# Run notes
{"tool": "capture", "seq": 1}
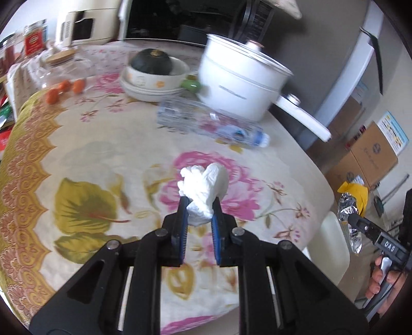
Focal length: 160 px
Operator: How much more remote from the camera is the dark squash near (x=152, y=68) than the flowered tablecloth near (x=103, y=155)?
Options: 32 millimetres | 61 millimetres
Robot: 61 millimetres
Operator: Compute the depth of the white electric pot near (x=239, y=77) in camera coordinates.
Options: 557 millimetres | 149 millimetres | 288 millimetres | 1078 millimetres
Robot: 288 millimetres
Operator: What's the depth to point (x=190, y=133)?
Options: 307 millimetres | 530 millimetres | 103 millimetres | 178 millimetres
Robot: 307 millimetres
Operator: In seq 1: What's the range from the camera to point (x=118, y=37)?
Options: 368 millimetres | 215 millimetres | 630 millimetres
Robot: 368 millimetres
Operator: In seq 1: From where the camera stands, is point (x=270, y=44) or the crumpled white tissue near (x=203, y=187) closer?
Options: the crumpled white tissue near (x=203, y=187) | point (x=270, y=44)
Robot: the crumpled white tissue near (x=203, y=187)
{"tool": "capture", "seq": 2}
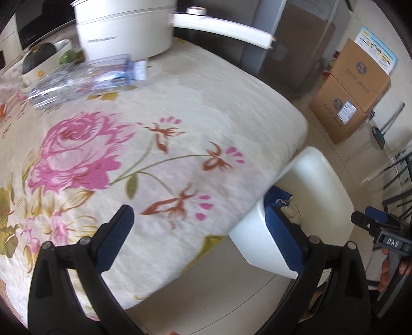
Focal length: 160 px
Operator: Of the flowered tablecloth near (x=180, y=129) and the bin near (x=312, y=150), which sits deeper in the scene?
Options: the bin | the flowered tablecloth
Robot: the bin
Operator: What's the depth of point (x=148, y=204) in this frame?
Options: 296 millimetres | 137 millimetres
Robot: 137 millimetres
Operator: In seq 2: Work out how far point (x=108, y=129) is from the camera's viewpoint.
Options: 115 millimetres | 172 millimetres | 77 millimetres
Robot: 172 millimetres
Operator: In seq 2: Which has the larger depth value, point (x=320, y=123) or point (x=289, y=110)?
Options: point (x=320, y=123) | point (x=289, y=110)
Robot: point (x=320, y=123)
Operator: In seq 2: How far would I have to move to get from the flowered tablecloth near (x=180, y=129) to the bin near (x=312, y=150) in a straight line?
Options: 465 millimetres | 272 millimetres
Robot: 272 millimetres
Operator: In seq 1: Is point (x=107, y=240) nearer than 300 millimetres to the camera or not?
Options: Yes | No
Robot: Yes
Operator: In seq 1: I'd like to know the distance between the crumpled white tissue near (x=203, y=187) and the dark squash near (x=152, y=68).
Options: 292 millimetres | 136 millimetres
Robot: 292 millimetres
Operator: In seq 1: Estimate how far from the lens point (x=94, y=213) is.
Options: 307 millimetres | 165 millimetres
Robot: 165 millimetres
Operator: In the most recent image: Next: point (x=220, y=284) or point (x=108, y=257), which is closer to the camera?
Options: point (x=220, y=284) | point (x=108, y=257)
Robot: point (x=108, y=257)
